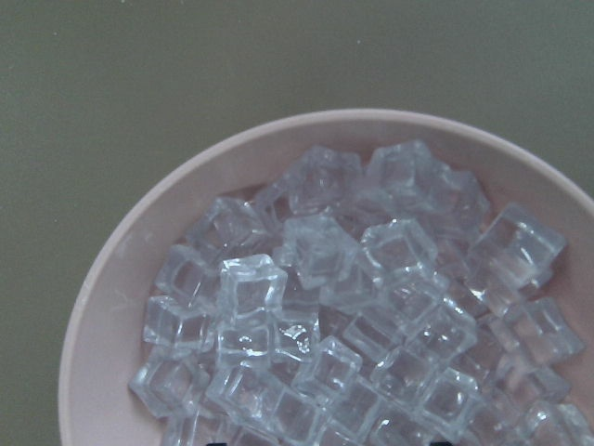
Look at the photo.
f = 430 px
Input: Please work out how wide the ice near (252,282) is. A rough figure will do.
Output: Looks like 3 cm.
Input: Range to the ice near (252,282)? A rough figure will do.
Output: Estimated at 18 cm.
